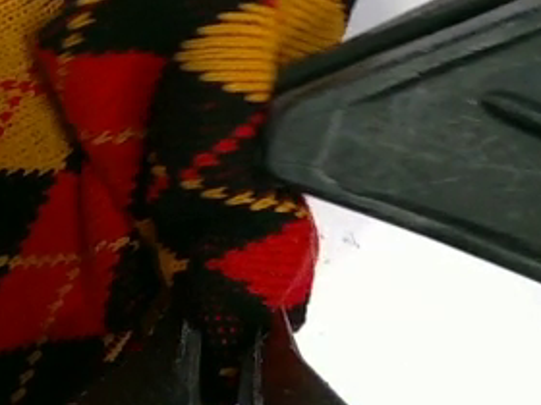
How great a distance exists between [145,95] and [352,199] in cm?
3.8

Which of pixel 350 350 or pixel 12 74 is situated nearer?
pixel 12 74

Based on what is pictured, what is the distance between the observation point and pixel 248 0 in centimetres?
11.7

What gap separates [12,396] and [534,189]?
0.306ft

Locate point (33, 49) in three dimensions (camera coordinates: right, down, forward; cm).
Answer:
(-4.1, -2.7, 13.1)

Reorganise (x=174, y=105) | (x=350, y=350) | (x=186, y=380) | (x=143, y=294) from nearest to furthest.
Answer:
1. (x=186, y=380)
2. (x=174, y=105)
3. (x=143, y=294)
4. (x=350, y=350)

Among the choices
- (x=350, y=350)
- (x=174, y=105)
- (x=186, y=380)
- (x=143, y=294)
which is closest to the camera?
(x=186, y=380)

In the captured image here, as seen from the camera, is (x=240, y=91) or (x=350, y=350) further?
(x=350, y=350)

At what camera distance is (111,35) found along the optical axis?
4.81 inches

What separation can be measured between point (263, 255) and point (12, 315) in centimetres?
4.5

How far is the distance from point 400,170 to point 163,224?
0.040 m

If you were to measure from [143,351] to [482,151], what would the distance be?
0.193ft

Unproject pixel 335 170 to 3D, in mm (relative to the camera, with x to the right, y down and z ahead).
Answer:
(10, -5, 113)

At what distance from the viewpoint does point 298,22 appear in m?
0.122

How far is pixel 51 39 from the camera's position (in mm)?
128

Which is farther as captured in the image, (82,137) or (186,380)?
(82,137)

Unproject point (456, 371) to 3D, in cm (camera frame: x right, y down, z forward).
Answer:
(7.6, 6.9, 30.8)

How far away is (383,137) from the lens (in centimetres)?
11.3

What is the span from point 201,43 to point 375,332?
159mm

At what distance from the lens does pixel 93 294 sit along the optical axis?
0.141 metres

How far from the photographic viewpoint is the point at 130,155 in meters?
0.128

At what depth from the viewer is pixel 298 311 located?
0.135 metres

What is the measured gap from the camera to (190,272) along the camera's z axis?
0.408 ft
